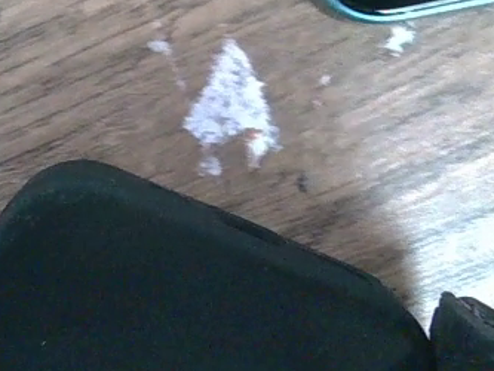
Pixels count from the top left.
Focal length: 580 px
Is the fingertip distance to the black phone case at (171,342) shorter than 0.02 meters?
yep
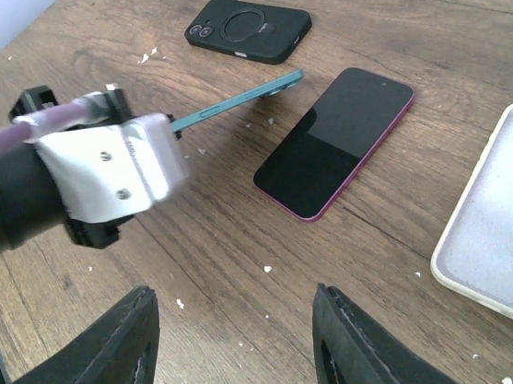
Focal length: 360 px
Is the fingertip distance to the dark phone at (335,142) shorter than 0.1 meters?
nope
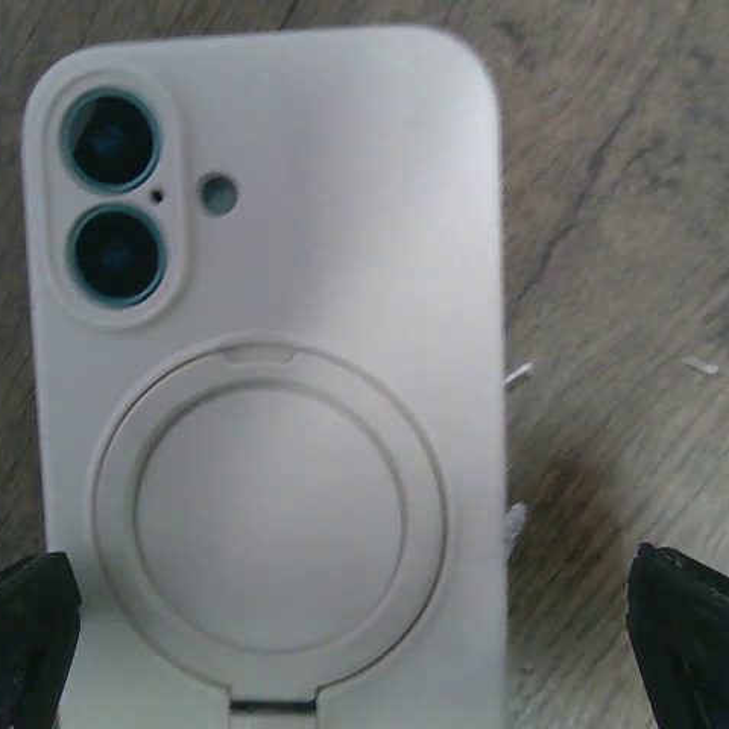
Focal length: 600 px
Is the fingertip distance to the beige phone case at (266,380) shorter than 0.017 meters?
nope
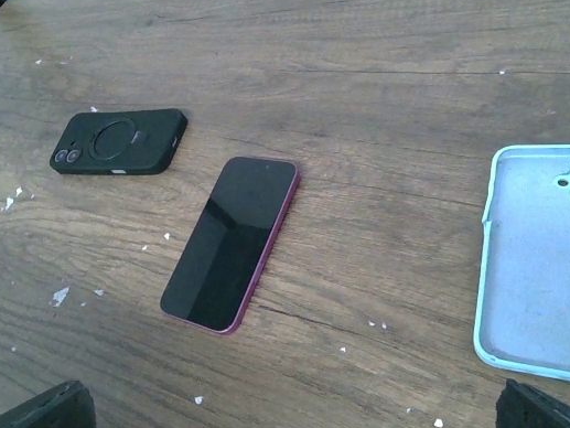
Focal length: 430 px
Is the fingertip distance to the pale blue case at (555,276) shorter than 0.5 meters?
yep
